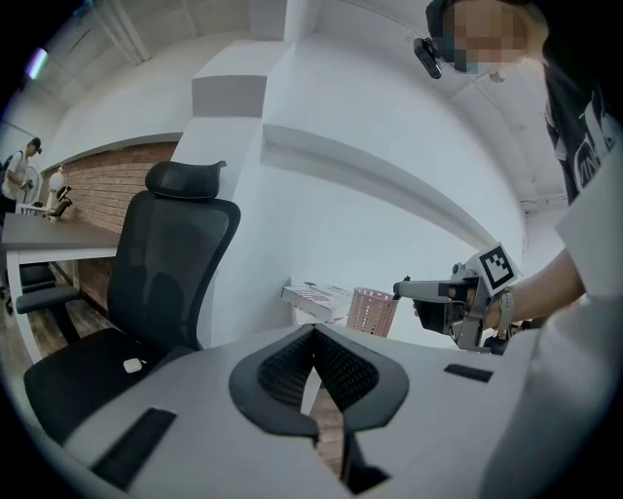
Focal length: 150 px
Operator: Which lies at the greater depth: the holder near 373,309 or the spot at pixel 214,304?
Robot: the spot at pixel 214,304
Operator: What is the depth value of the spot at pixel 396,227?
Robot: 34.7 inches
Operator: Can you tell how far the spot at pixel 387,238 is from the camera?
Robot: 34.2 inches
